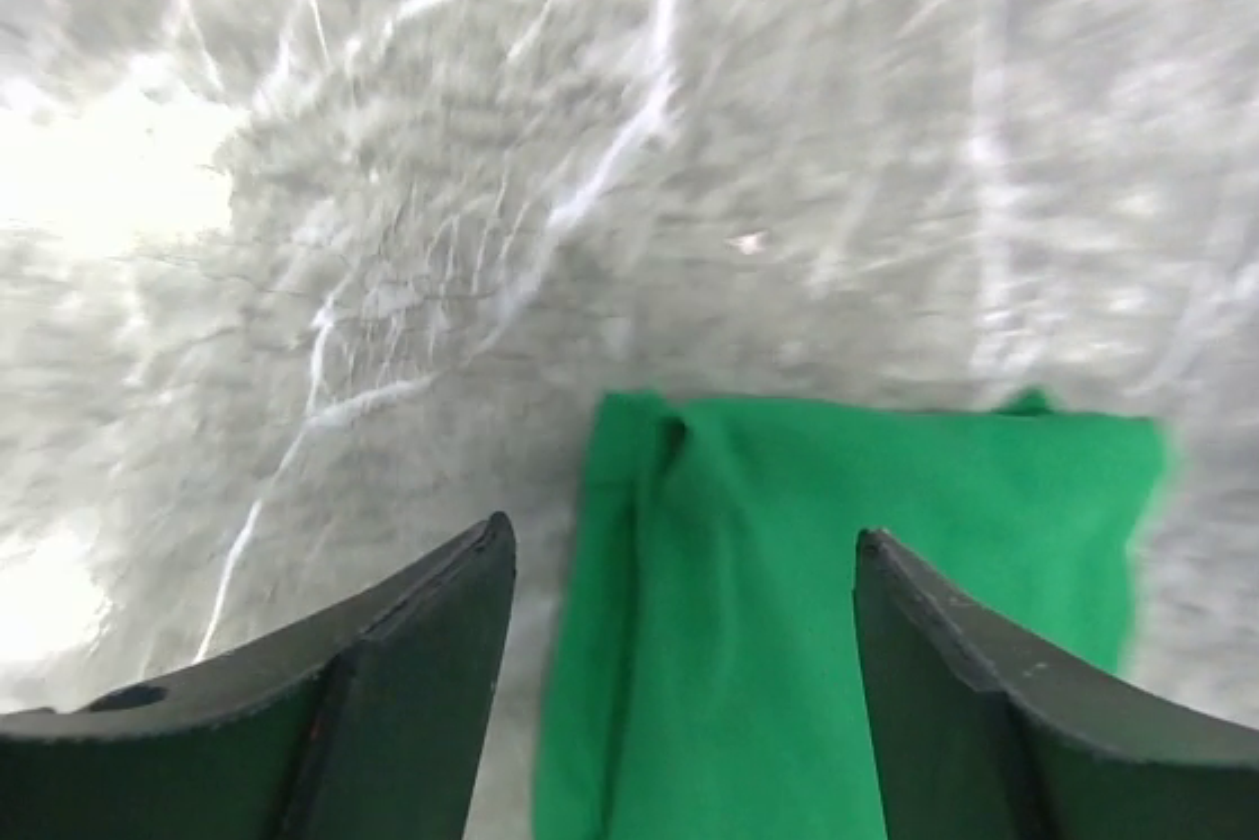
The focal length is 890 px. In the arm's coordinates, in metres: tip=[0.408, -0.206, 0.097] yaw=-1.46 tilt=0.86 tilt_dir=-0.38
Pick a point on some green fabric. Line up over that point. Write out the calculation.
Green fabric: at (712, 834)
Spot straight below the gripper: (531, 460)
Gap right in the image: about 0.038 m
Gap up in the image: about -0.097 m
Image right, in the arm's axes = (cos(yaw), sin(yaw)) = (cos(-1.46), sin(-1.46)) = (0.111, -0.994)
Image up, in the arm's axes = (-sin(yaw), cos(yaw)) = (0.994, 0.111)
Move = gap right * image right + gap up * image up = 0.038 * (0.111, -0.994) + (-0.097) * (0.994, 0.111) = (-0.092, -0.049) m
Goal = tip + move = (0.408, -0.206) + (-0.092, -0.049) = (0.316, -0.255) m
Distance to move = sqrt((-0.092)^2 + (-0.049)^2) = 0.104 m
Lined up before moving (within 0.02 m)? 0.104 >= 0.02, so no
